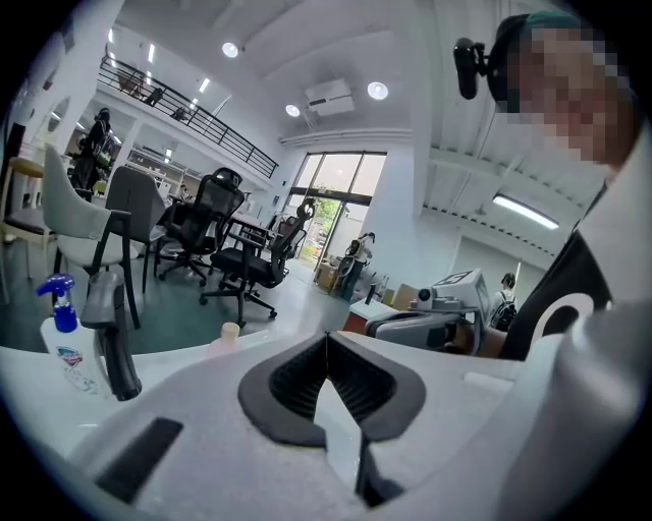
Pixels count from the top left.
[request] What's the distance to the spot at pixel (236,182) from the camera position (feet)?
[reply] 4.1 ft
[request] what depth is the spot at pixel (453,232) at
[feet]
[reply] 9.9 ft
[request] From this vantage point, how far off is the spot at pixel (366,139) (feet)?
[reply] 14.1 ft
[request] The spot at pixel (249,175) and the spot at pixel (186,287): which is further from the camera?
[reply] The spot at pixel (249,175)
